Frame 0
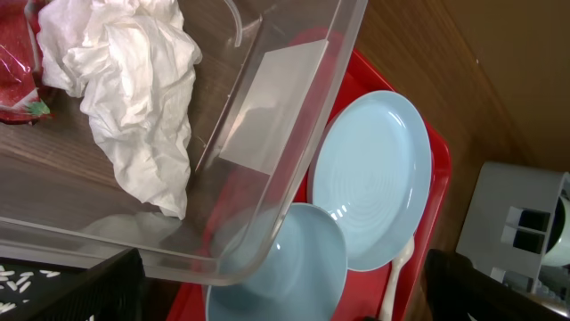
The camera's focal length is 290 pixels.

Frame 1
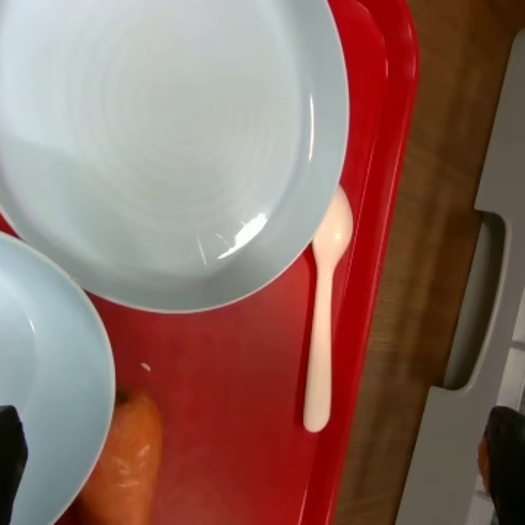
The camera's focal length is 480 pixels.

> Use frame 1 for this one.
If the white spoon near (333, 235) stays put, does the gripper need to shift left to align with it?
no
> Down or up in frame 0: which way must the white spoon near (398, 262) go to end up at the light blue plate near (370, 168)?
up
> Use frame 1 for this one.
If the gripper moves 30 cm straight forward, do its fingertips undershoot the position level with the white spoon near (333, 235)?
no
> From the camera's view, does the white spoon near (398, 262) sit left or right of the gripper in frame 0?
right
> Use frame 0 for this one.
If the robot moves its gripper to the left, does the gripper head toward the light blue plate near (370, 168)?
no
